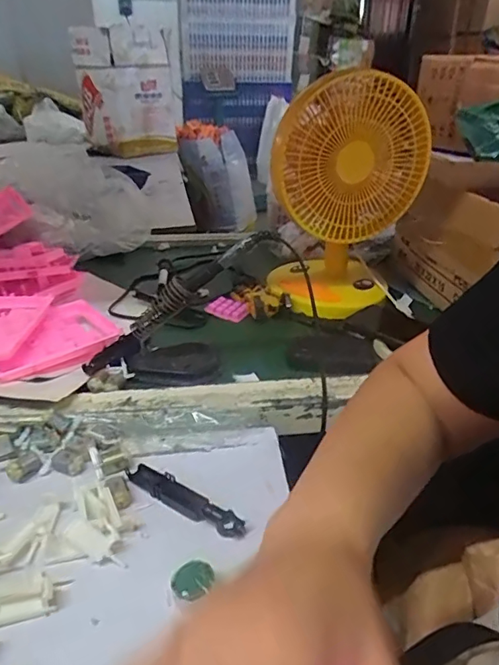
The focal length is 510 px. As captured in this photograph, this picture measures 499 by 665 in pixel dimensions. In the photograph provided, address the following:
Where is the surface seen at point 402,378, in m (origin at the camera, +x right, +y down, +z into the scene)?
(0.117, 0.035, 0.388)

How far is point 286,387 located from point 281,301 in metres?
0.200

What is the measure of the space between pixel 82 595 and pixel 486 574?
0.700 m

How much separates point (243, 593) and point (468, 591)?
34.58 inches

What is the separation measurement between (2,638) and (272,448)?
0.269 metres

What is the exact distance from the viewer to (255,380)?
0.600 metres

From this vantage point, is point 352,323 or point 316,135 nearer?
point 316,135

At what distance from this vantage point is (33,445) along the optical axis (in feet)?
1.617

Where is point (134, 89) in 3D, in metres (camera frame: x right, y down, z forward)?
(-0.391, -0.829, 1.722)

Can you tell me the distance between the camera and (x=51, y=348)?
623mm

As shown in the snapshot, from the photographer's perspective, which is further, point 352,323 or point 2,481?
point 352,323

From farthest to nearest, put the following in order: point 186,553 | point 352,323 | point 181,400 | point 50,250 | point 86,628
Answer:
point 50,250 > point 352,323 > point 181,400 > point 186,553 > point 86,628

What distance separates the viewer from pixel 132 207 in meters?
1.126

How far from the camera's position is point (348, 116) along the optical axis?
640 millimetres

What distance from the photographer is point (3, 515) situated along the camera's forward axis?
0.438 meters

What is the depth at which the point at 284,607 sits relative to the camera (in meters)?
0.188

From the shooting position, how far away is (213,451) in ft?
1.652

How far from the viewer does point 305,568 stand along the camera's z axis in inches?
8.33

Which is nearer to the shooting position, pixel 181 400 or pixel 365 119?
pixel 181 400

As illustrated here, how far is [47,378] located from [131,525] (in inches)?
9.13

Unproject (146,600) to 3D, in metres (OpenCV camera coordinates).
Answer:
(-0.075, 0.197, 0.370)

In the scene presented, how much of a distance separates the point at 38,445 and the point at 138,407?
0.344 ft

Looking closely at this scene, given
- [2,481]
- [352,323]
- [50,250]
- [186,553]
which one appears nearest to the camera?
[186,553]
